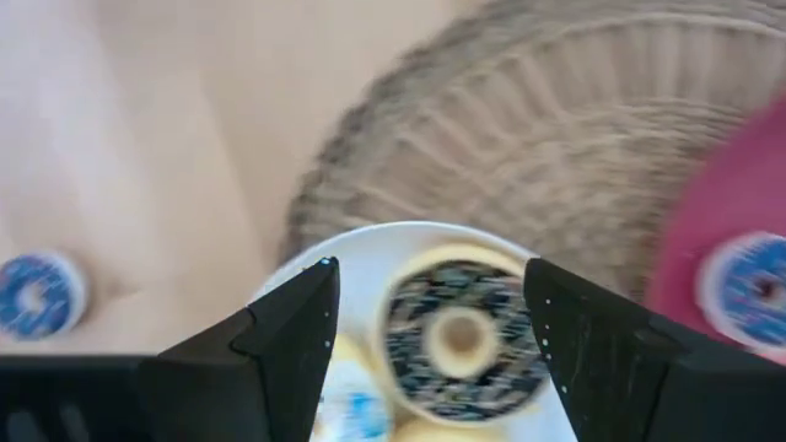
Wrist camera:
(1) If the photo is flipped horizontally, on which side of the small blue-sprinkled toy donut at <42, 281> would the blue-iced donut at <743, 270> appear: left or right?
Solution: left
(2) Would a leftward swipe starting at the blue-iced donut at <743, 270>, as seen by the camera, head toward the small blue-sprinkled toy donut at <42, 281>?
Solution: yes
